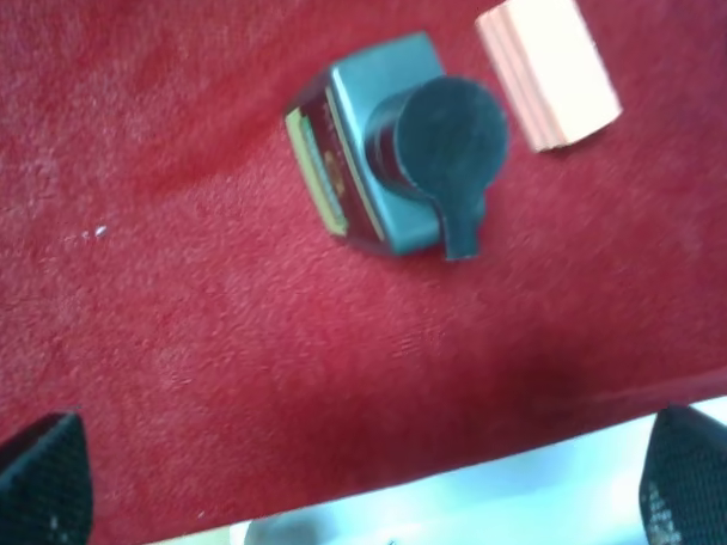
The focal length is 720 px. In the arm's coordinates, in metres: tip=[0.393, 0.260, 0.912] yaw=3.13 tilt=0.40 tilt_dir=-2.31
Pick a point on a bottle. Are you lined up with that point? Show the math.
Bottle: pixel (398, 149)
Where the gripper would land: (233, 303)
Gap right in the image: about 0.026 m
Gap up in the image: about 0.056 m
Image right, in the arm's axes = (cos(yaw), sin(yaw)) = (cos(3.13), sin(3.13)) = (-1.000, 0.012)
Image up, in the arm's axes = (-sin(yaw), cos(yaw)) = (-0.012, -1.000)
Move = gap right * image right + gap up * image up = 0.026 * (-1.000, 0.012) + 0.056 * (-0.012, -1.000) = (-0.027, -0.056) m
New position = tip + move = (0.393, 0.260) + (-0.027, -0.056) = (0.366, 0.204) m
Length of the move = sqrt((-0.027)^2 + (-0.056)^2) = 0.062 m
Lined up (within 0.02 m)? 0.062 >= 0.02, so no
